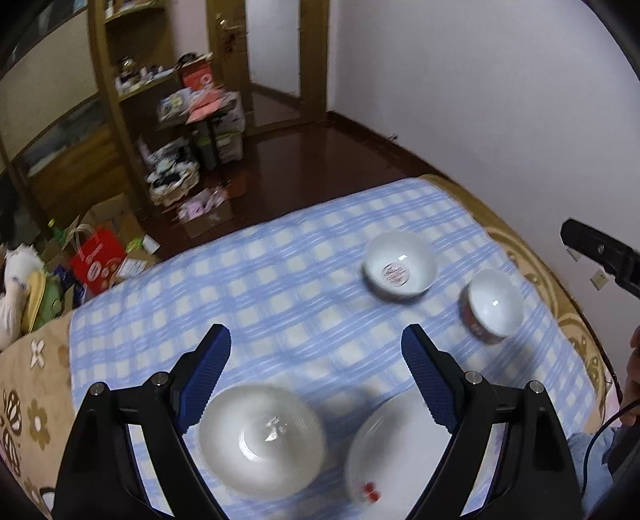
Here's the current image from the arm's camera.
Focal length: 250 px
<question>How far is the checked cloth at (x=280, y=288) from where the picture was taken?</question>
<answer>14.7in</answer>
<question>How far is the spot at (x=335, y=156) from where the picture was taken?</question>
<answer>61.6in</answer>
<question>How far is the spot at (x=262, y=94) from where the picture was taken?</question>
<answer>62.0in</answer>
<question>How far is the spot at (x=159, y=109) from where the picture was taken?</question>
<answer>33.5in</answer>
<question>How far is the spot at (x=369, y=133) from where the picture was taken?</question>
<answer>65.1in</answer>
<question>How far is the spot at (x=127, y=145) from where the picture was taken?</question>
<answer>31.3in</answer>
